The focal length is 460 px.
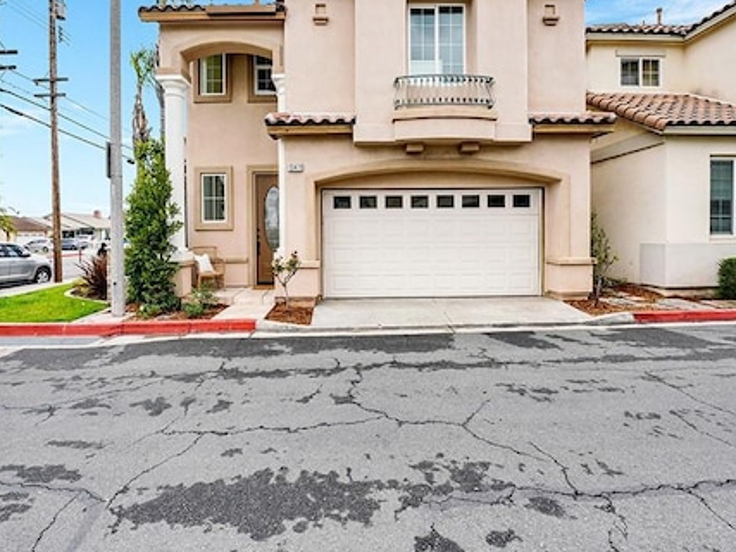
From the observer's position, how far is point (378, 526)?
9.74 feet

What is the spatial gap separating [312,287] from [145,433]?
5841mm

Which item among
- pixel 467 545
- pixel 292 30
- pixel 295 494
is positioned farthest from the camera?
pixel 292 30

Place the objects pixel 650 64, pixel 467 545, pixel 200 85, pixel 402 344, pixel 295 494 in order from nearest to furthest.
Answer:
pixel 467 545 < pixel 295 494 < pixel 402 344 < pixel 200 85 < pixel 650 64

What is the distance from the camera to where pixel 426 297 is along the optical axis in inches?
423

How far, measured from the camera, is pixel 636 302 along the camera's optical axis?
33.0 feet

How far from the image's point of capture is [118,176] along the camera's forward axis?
340 inches

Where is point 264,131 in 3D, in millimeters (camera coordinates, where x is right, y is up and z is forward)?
(-2939, 4087, 12482)

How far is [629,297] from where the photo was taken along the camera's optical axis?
10.7 metres

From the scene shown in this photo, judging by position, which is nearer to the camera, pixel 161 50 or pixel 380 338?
pixel 380 338

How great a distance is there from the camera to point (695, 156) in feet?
35.9

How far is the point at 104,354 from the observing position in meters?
6.87

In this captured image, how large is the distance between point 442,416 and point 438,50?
28.3 feet

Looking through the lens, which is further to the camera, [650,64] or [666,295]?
[650,64]

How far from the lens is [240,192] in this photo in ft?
41.0

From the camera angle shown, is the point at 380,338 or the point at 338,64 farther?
the point at 338,64

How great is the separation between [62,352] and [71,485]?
441 cm

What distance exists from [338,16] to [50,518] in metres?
10.5

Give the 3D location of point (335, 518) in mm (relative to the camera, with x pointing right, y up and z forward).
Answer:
(-220, -1535, 3046)

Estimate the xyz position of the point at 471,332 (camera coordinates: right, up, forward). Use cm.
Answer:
(177, -93, 811)

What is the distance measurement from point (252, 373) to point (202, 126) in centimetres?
900

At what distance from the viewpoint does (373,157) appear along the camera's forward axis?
9.96 m

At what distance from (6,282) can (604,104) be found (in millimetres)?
20927
